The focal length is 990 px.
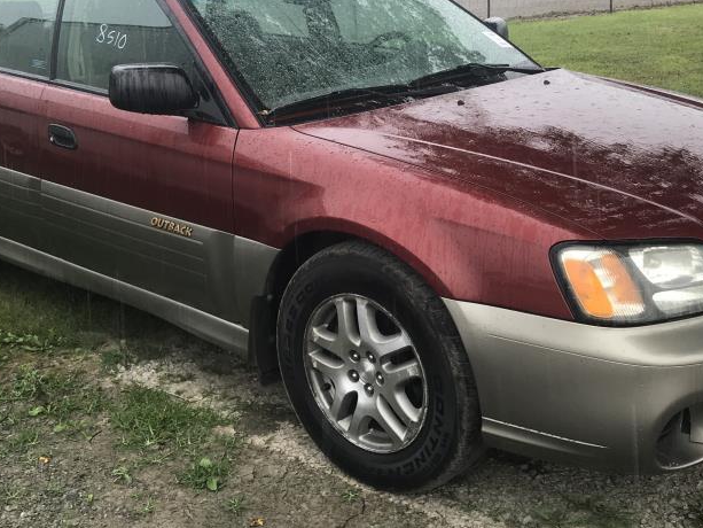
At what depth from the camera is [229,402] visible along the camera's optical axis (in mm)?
3901

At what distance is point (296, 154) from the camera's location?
322cm

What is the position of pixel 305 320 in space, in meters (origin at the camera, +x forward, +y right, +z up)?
(3.25, -0.15, -0.18)

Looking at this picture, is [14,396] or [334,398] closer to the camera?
[334,398]

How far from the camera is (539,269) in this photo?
105 inches

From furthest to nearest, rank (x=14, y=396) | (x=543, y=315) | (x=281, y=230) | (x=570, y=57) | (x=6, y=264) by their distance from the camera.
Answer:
1. (x=570, y=57)
2. (x=6, y=264)
3. (x=14, y=396)
4. (x=281, y=230)
5. (x=543, y=315)

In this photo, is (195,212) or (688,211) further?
(195,212)

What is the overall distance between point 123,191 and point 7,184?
2.93ft

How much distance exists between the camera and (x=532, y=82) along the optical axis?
3993 millimetres

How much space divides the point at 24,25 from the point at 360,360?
238cm

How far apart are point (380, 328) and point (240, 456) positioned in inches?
30.6

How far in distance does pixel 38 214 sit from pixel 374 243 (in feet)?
6.28

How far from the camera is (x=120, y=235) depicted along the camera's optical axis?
389 centimetres

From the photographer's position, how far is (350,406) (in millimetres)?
3250

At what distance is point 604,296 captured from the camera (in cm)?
263

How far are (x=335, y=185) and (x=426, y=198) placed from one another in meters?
0.34

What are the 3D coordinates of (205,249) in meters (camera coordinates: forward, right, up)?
(3.56, -0.52, 0.05)

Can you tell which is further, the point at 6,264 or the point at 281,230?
the point at 6,264

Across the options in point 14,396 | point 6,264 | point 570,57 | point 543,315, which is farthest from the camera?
point 570,57

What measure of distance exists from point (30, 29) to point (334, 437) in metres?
2.36

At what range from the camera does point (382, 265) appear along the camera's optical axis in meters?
2.95

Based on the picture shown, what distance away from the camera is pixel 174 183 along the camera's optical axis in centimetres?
359

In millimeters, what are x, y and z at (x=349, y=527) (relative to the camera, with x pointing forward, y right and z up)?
(3052, -7, -791)
